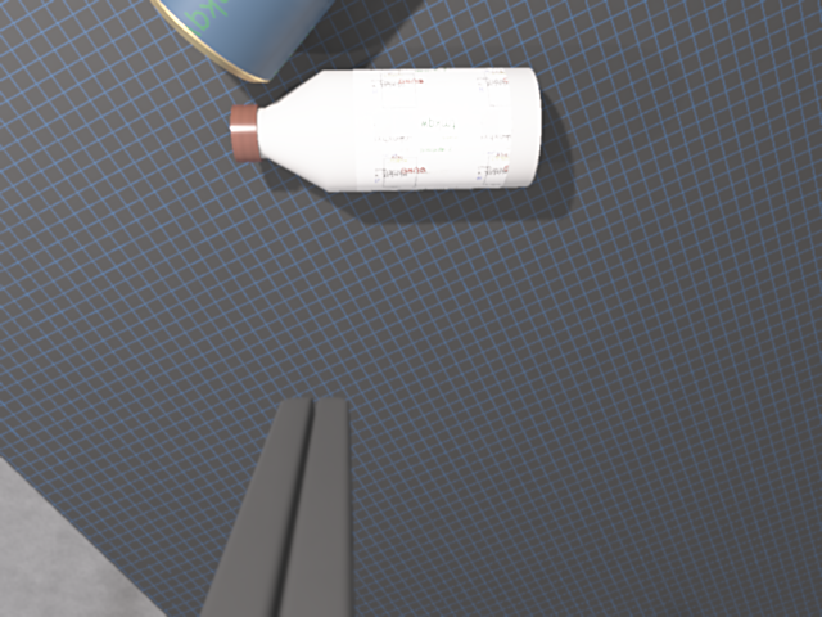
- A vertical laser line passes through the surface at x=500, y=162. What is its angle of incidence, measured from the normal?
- 18°
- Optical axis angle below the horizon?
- 60°
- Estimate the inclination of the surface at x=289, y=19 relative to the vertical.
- 46°
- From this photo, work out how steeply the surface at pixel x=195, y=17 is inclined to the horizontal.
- 9°
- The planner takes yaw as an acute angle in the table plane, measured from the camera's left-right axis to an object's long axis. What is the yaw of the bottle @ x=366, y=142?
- 0°
